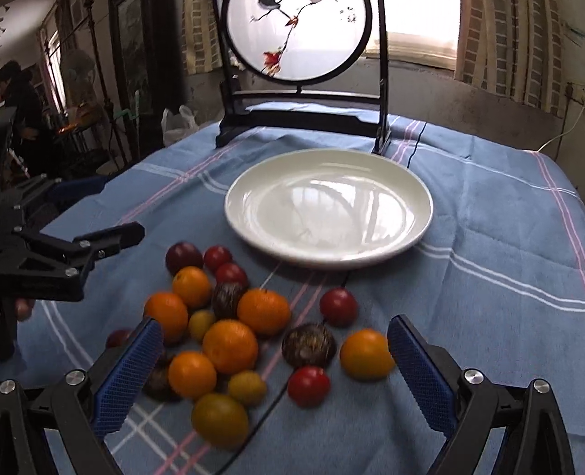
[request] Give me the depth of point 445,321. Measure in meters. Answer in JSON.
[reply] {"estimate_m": 0.219}
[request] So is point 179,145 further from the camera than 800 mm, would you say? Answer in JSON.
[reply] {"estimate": false}
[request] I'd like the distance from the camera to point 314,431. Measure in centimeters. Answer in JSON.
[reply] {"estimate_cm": 16.1}
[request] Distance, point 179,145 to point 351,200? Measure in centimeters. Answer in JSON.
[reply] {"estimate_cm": 43.6}
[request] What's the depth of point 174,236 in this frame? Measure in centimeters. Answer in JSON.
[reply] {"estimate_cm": 34.0}
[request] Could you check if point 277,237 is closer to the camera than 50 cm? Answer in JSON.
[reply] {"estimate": true}
